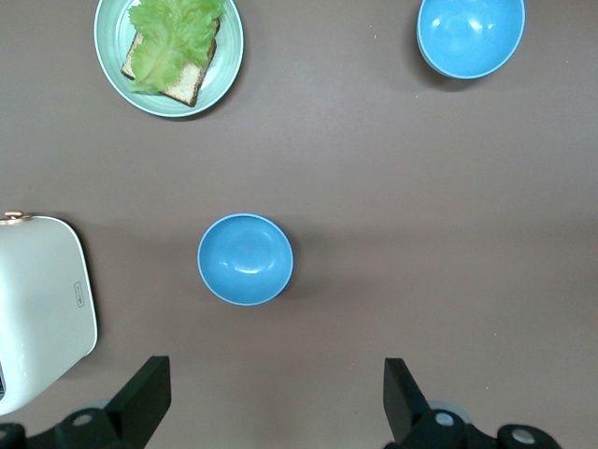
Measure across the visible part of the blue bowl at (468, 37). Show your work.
Actual size ≈ 12.6 cm
Opposite edges: (418, 39), (519, 39)
Size in the image = 519 - 418 = 101 px
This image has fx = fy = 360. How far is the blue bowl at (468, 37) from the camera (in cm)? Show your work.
Depth = focal length × actual size / size in the image = 360 × 12.6 / 101 = 44.9 cm
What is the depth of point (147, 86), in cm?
49.1
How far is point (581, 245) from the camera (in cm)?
55.7
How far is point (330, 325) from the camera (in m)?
0.587
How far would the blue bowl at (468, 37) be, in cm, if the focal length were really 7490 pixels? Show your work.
Depth = focal length × actual size / size in the image = 7490 × 12.6 / 101 = 934.4 cm
